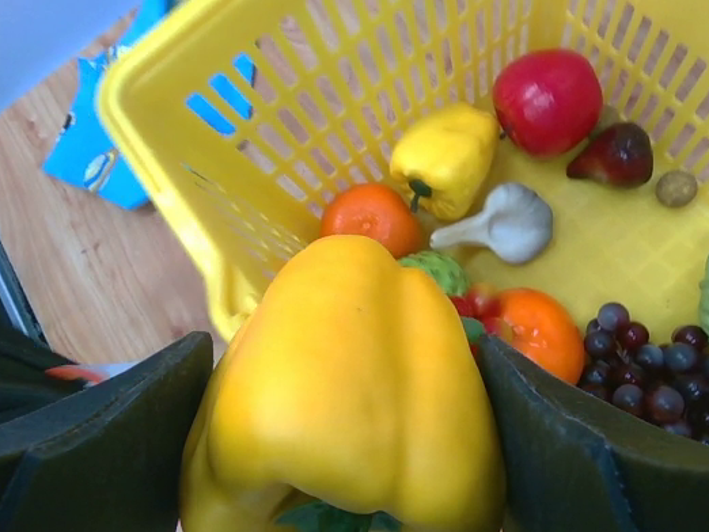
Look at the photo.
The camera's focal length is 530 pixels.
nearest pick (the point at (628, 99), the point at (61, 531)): The point at (61, 531)
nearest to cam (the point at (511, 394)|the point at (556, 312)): The point at (511, 394)
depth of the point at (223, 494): 0.10 m
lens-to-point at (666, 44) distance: 0.33 m
